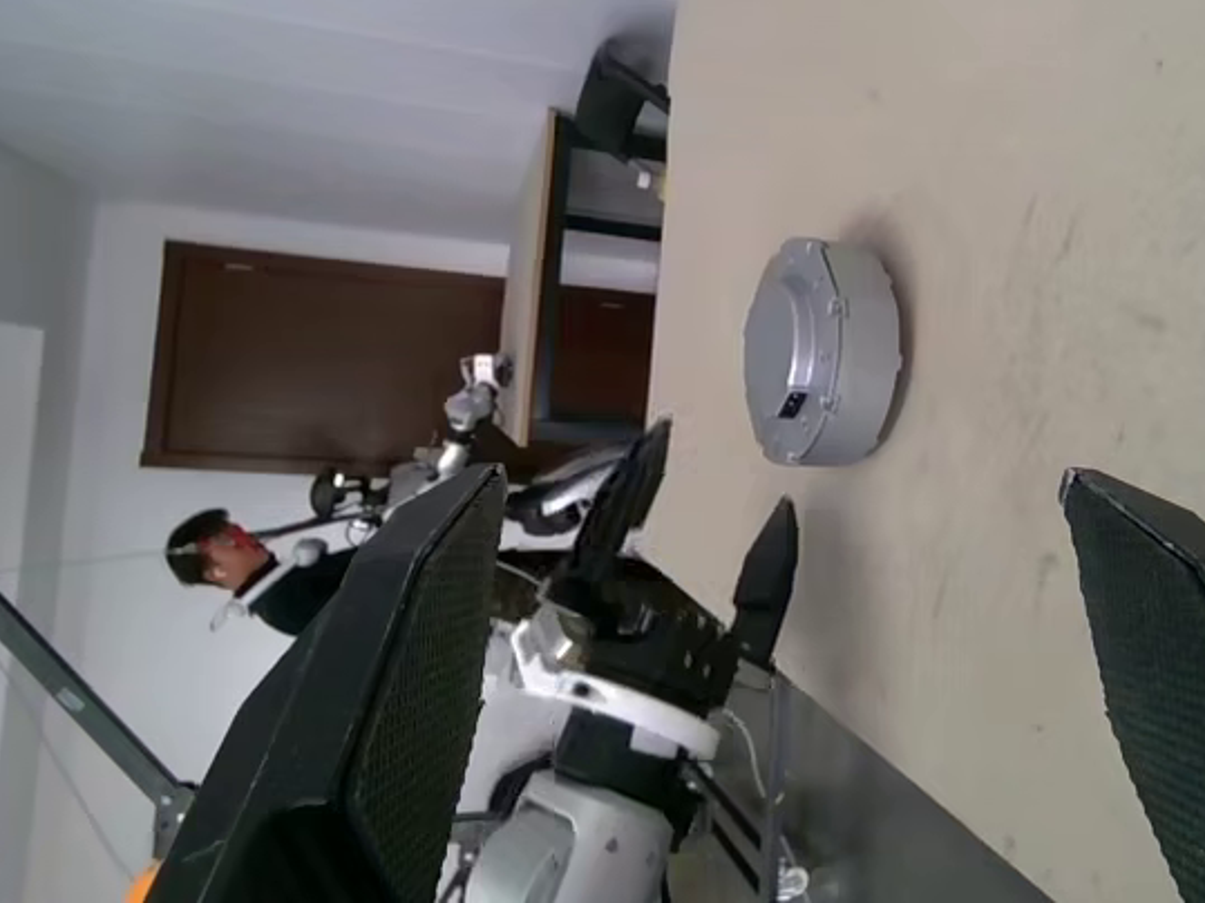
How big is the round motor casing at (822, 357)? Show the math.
Real size ≈ 8.1 cm
Opposite edges: (822, 242), (822, 463)
Apparent size = 463 − 242 = 221 px
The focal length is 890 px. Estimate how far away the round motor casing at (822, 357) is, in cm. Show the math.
Depth = focal length × real size / apparent size = 890 × 8.1 / 221 = 32.6 cm
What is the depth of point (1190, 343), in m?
0.198
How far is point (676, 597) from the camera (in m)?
0.320
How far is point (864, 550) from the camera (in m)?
0.337
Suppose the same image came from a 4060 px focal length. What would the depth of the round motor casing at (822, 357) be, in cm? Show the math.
Depth = focal length × real size / apparent size = 4060 × 8.1 / 221 = 148.8 cm
